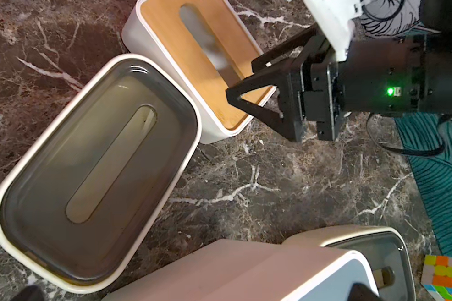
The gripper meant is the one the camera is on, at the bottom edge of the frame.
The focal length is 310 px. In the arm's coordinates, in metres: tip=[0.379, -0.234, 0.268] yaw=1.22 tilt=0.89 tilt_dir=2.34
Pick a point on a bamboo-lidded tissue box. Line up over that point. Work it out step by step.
Bamboo-lidded tissue box: at (186, 30)
Where the gripper would land: (84, 258)
Error right in the picture: about 0.092 m
Error up in the picture: about 0.228 m
Picture right, in the arm's axes = (cos(yaw), sin(yaw)) = (cos(1.22), sin(1.22)) = (0.344, 0.939)
Picture up, in the arm's axes = (-sin(yaw), cos(yaw)) = (-0.939, 0.344)
Move = error right * picture right + error up * picture up = 0.092 * (0.344, 0.939) + 0.228 * (-0.939, 0.344) = (-0.182, 0.165) m
Target = tip + move = (0.379, -0.234) + (-0.182, 0.165) = (0.197, -0.069) m
Length of the move = sqrt((-0.182)^2 + 0.165^2) = 0.246 m
Already lined up (within 0.02 m)? 0.246 >= 0.02, so no
